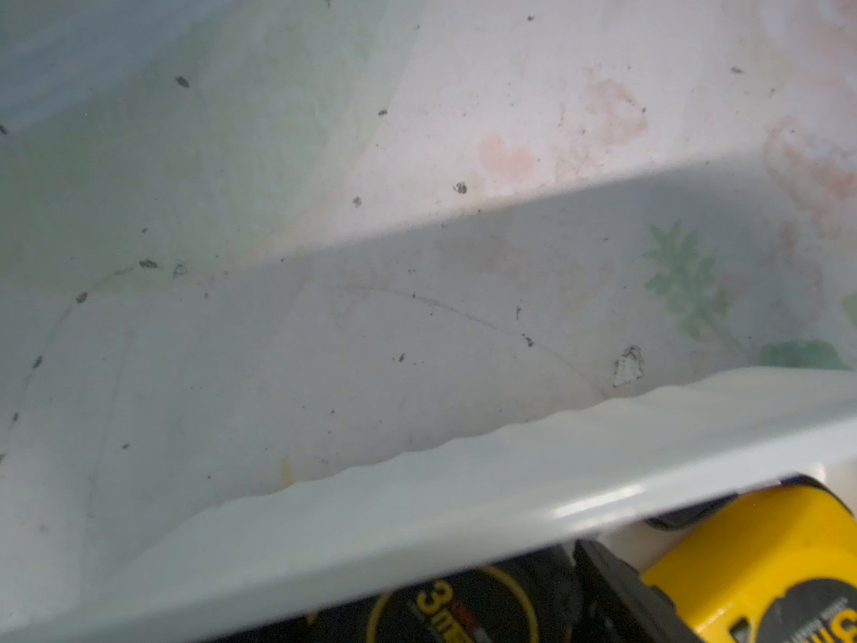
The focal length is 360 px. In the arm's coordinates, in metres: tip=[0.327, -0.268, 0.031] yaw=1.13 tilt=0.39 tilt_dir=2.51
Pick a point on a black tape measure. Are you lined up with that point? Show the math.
Black tape measure: at (455, 609)
Where the gripper would land: (429, 549)
Offset right in the picture ≈ 0.004 m
Offset up in the picture ≈ -0.001 m
Picture right, in the arm's axes = (cos(yaw), sin(yaw)) = (cos(1.13), sin(1.13)) = (0.427, 0.904)
Picture up, in the arm's axes = (-sin(yaw), cos(yaw)) = (-0.904, 0.427)
Move = offset right × picture right + offset up × picture up = 0.004 × (0.427, 0.904) + (-0.001) × (-0.904, 0.427) = (0.003, 0.003) m
Target = tip + move = (0.327, -0.268) + (0.003, 0.003) = (0.330, -0.265) m
Length of the move = √(0.003² + 0.003²) = 0.004 m
Lined up (within 0.02 m)? 0.004 < 0.02, so yes
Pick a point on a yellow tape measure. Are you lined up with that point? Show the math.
Yellow tape measure: at (818, 568)
Where the gripper would land: (429, 549)
Offset right in the picture ≈ 0.101 m
Offset up in the picture ≈ -0.004 m
Picture right, in the arm's axes = (cos(yaw), sin(yaw)) = (cos(1.13), sin(1.13)) = (0.427, 0.904)
Picture up, in the arm's axes = (-sin(yaw), cos(yaw)) = (-0.904, 0.427)
Move = offset right × picture right + offset up × picture up = 0.101 × (0.427, 0.904) + (-0.004) × (-0.904, 0.427) = (0.047, 0.090) m
Target = tip + move = (0.327, -0.268) + (0.047, 0.090) = (0.374, -0.178) m
Length of the move = √(0.047² + 0.090²) = 0.102 m
Lined up (within 0.02 m)? 0.102 ≥ 0.02, so no
